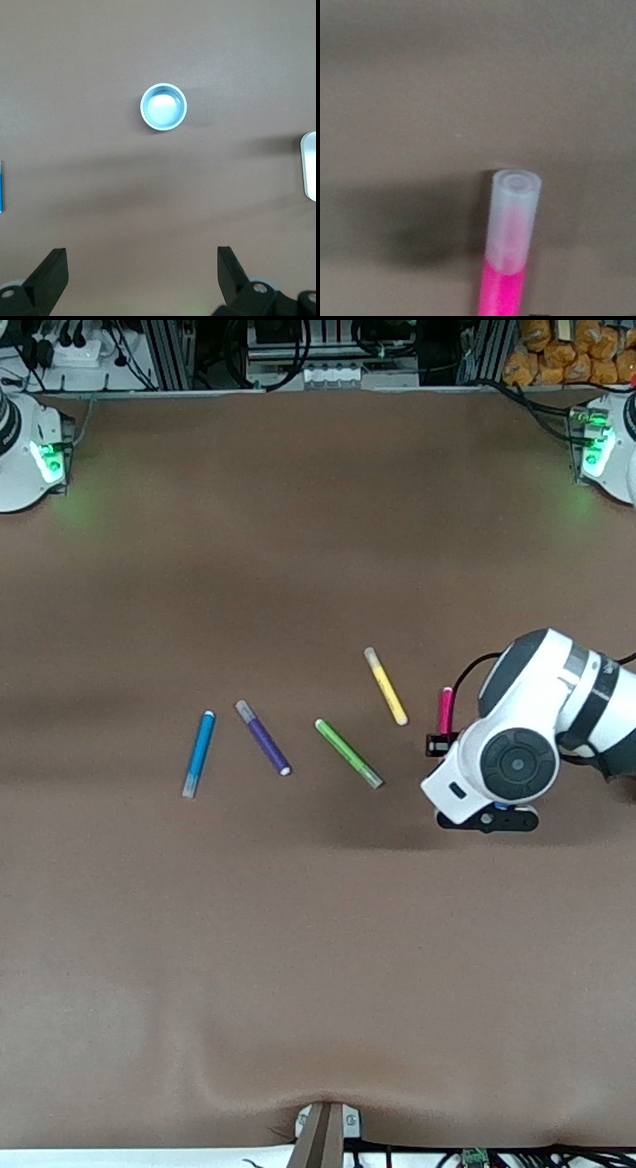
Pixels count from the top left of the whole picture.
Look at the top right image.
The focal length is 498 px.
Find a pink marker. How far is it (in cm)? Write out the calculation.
Location: (500, 301)
Edges: (479, 291), (521, 298)
Size in pixels = √((521 − 479)² + (298 − 291)²) = 43 px
Physical size ≈ 1.6 cm
Depth = focal length × physical size / size in pixels = 498 × 1.6 / 43 = 18.5 cm
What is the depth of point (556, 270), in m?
0.190
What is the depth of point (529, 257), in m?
0.187
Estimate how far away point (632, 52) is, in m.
0.141
